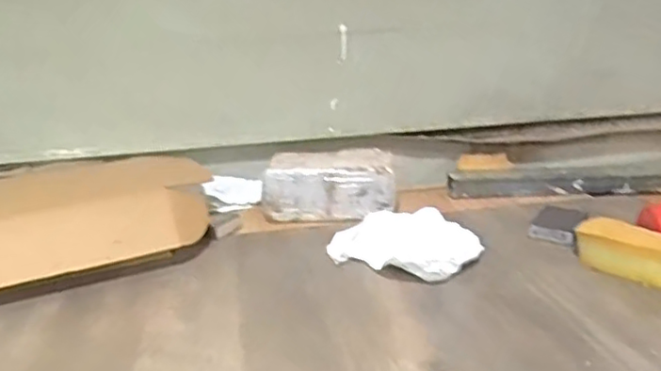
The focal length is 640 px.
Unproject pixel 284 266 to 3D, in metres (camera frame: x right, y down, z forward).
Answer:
(-0.070, 0.124, 0.976)

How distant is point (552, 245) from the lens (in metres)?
0.984

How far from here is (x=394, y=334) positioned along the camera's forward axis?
2.509 ft

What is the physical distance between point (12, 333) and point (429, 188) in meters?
0.765

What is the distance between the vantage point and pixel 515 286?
86.9 centimetres

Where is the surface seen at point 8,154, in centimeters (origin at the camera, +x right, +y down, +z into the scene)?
(-63.8, -6.1, 126.2)

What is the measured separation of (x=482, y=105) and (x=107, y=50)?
0.924 metres

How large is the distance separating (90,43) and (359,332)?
823 millimetres

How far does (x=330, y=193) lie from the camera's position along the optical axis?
3.677ft

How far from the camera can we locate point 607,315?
796 millimetres

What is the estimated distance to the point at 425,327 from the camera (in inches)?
30.50

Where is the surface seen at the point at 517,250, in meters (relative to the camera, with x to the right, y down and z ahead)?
(0.288, 0.101, 0.981)

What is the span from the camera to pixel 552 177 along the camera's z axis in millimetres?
1196

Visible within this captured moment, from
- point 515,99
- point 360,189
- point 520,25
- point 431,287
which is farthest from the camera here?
point 515,99

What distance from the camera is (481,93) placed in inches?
63.58

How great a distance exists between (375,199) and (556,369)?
1.608 feet

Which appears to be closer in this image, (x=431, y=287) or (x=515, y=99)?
(x=431, y=287)

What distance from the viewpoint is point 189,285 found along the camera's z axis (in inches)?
36.40

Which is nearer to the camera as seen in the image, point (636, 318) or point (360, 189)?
point (636, 318)

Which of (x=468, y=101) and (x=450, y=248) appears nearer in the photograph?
(x=450, y=248)

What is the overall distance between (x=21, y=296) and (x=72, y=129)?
46.8 cm

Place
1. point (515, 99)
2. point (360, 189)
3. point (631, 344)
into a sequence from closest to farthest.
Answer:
1. point (631, 344)
2. point (360, 189)
3. point (515, 99)

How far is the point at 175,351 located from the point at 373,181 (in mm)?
470
